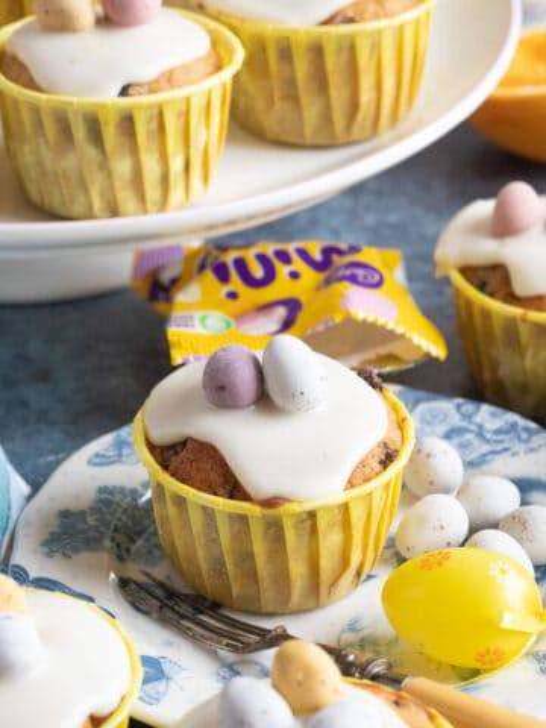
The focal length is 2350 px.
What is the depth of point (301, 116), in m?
0.739
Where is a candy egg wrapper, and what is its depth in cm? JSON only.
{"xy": [287, 302], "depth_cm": 78.1}
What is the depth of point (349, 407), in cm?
63.7
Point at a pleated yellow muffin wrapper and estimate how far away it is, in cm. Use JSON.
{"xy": [276, 536], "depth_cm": 62.8}
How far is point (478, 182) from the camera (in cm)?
90.5
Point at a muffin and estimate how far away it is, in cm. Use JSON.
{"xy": [272, 475], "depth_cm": 61.8}
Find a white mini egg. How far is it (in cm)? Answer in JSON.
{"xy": [293, 375], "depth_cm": 62.3}
